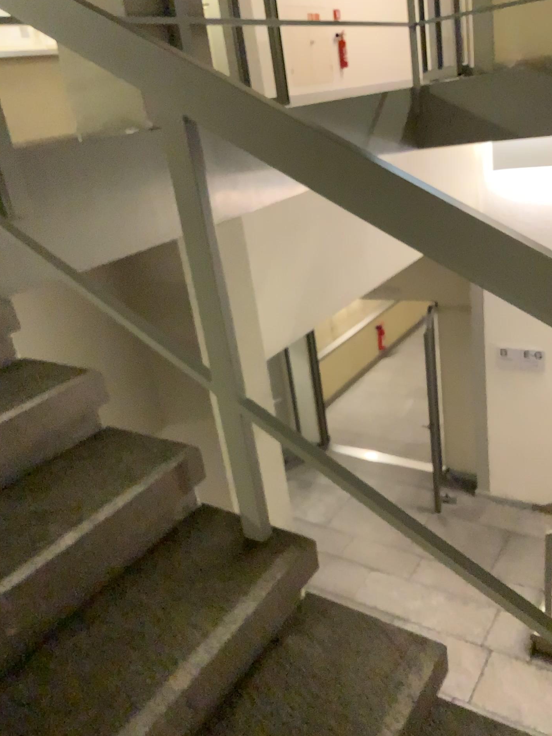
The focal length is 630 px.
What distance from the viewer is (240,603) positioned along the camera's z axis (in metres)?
1.18

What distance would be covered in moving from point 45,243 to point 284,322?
1.62 meters

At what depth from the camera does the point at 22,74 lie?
158 centimetres

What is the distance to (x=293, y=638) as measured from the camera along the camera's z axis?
128 cm

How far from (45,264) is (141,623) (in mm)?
914

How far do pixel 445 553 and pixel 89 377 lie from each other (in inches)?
37.4

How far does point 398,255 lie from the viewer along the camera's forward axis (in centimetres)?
419

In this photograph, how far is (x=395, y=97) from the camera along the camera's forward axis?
3452 mm

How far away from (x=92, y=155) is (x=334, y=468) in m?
1.24

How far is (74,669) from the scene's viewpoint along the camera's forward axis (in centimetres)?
108

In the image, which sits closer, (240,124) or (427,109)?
(240,124)

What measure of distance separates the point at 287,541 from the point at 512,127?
293cm

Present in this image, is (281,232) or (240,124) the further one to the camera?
(281,232)

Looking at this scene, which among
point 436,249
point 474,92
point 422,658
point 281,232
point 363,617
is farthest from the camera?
point 474,92

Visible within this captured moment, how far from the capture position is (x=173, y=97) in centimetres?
100

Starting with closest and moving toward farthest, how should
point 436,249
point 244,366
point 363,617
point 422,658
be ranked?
point 436,249, point 422,658, point 363,617, point 244,366

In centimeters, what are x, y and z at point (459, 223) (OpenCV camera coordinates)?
(24, -19, 83)

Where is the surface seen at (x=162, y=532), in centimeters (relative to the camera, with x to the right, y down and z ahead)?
(-25, 37, 140)

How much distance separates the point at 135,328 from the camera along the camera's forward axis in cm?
138

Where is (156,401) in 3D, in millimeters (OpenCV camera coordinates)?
(-493, 138, 2583)

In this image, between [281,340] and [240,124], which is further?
[281,340]

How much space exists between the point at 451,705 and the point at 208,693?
1.70ft

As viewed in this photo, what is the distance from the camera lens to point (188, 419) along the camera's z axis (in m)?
2.58
